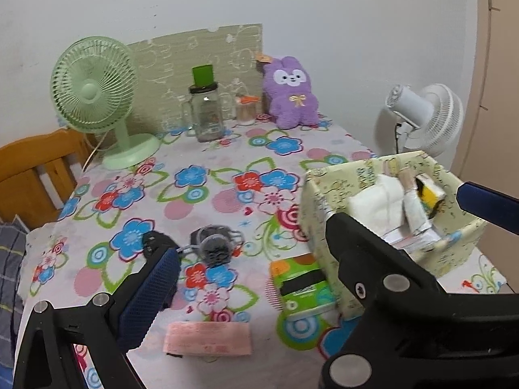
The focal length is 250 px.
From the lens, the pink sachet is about 20.5 centimetres away.
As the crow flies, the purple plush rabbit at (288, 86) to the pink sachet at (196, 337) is 59.0 centimetres.
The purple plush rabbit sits 62.4 centimetres from the camera.
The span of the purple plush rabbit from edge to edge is 11.5 centimetres.
